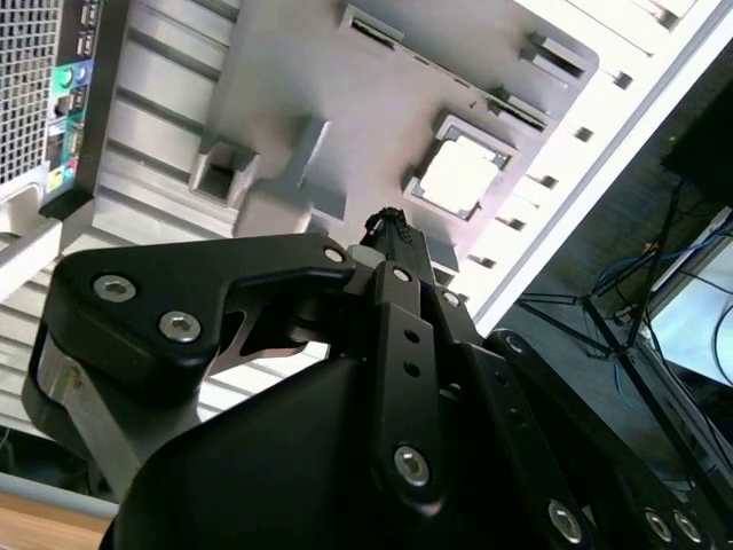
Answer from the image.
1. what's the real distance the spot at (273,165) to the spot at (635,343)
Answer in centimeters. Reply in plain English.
About 102.2 cm.
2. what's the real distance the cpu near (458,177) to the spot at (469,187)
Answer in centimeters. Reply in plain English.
About 1.1 cm.
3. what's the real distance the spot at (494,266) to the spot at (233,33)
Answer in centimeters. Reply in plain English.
About 25.8 cm.
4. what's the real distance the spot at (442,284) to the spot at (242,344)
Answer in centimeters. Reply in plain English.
About 25.1 cm.
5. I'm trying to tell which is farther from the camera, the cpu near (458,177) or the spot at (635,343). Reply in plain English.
The spot at (635,343).
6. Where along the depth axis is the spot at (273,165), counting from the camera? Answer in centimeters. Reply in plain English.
It's about 32.9 cm away.
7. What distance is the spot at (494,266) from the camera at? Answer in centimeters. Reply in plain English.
Somewhere near 37.8 cm.
